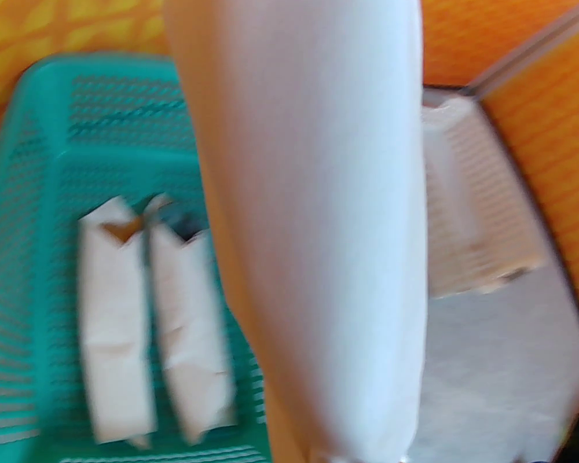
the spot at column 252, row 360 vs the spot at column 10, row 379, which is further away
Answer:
spot at column 252, row 360
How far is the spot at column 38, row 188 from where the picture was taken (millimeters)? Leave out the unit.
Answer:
293
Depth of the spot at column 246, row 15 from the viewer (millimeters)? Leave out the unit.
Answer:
35
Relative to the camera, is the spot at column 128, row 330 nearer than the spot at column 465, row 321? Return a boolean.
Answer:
True
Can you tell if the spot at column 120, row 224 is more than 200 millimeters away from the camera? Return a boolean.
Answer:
True
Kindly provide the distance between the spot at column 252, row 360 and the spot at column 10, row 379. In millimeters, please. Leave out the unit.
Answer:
215
